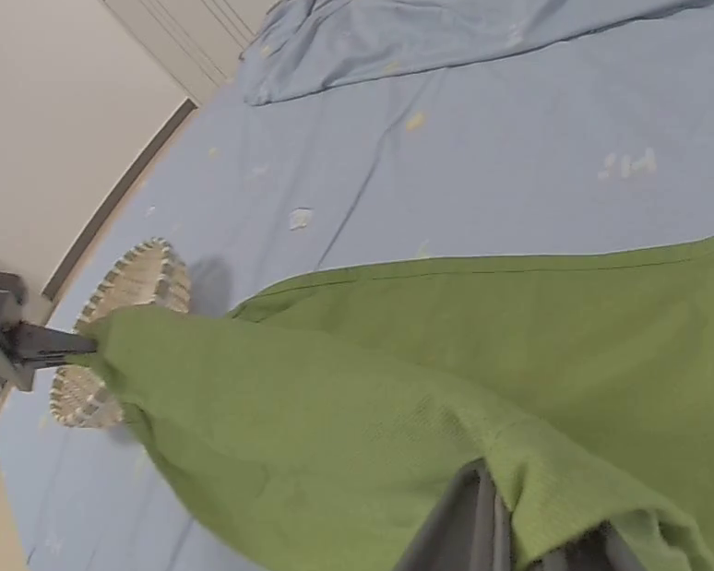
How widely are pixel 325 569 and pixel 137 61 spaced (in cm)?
381.4

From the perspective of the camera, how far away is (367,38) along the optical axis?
77.0 cm

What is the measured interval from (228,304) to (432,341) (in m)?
0.33

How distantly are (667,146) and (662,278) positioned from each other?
0.428 ft

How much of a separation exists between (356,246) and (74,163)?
3459 millimetres

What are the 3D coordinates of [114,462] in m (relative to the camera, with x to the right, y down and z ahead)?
(-0.320, 0.227, 0.606)

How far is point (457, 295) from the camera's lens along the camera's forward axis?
1.266 feet

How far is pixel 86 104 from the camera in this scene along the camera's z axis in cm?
316.4

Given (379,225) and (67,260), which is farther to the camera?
(67,260)

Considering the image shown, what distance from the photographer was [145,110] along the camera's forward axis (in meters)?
3.46

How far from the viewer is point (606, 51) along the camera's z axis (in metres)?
0.43

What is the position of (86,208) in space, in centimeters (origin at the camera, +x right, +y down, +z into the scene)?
(-196.2, -48.5, 334.6)

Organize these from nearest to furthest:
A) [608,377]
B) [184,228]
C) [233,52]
1. [608,377]
2. [184,228]
3. [233,52]

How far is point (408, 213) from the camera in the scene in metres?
0.49

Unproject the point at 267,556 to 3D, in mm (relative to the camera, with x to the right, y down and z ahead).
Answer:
(-79, 211, 366)

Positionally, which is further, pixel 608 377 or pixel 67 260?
pixel 67 260

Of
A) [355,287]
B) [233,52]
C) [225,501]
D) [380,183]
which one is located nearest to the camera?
[225,501]

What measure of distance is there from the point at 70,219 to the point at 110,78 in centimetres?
100.1

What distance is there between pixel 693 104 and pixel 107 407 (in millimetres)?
696

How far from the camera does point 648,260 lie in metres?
0.29

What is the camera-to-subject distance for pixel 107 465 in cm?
61.5

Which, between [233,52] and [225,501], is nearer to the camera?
[225,501]

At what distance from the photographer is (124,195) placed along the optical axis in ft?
11.54
